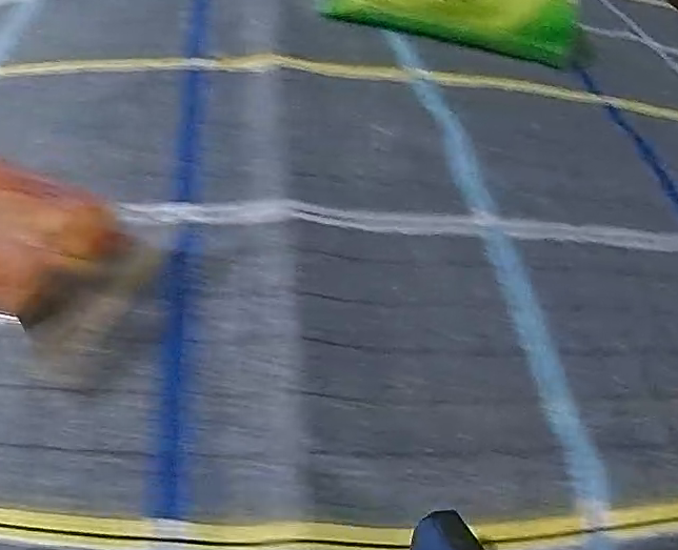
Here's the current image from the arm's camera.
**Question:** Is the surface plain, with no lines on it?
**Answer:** No, it is crossed by lines of several colours.

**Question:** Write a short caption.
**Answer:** Grey surface with coloured grid lines

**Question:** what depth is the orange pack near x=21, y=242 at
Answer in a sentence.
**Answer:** It's 0.158 m away.

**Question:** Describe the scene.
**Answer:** A grey surface is crossed by lines in yellow, white, dark blue and light blue, forming a rough grid. A blurry orange object enters from the left edge, and part of a bright green and yellow item shows at the top. A small dark tip pokes in at the bottom edge.

